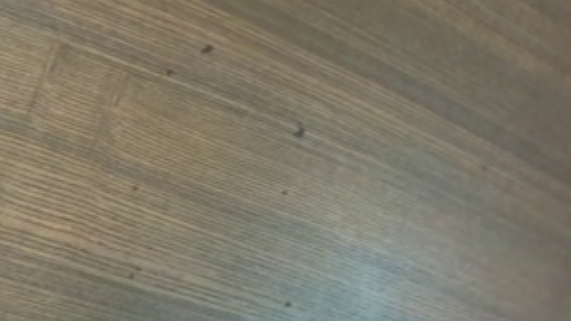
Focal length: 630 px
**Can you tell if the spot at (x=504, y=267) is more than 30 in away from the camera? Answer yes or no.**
no

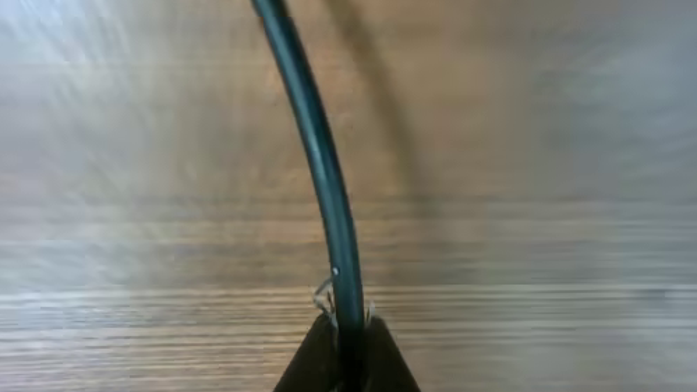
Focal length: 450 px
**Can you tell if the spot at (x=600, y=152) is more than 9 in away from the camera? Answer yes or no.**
no

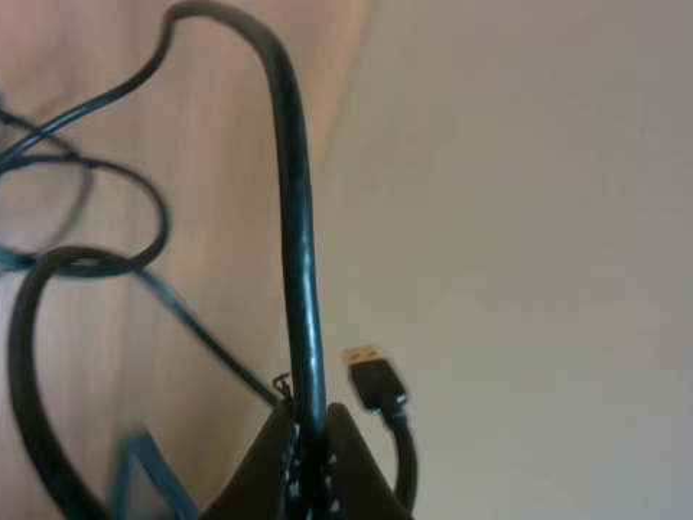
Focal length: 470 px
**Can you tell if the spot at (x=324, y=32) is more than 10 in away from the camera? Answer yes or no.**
yes

